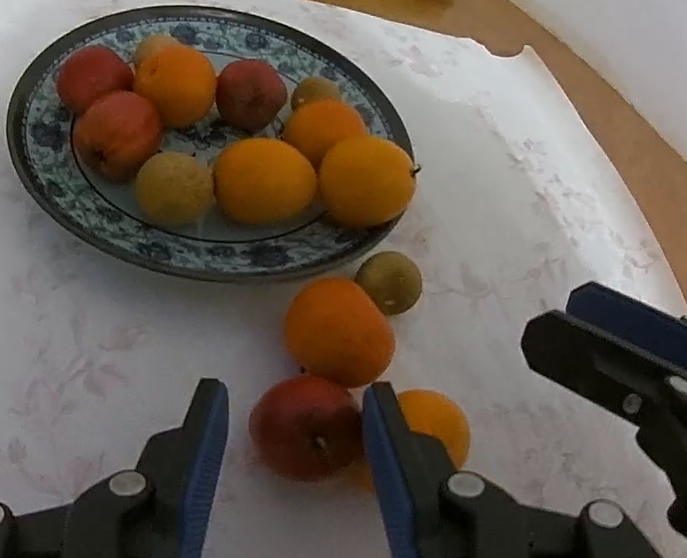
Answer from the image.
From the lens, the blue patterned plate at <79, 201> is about 14.6 cm away.
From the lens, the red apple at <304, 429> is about 11.8 cm away.
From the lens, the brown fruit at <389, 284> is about 16.9 cm away.
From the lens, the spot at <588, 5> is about 51.4 cm away.
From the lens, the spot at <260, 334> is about 15.8 cm away.
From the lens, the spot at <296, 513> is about 13.2 cm away.
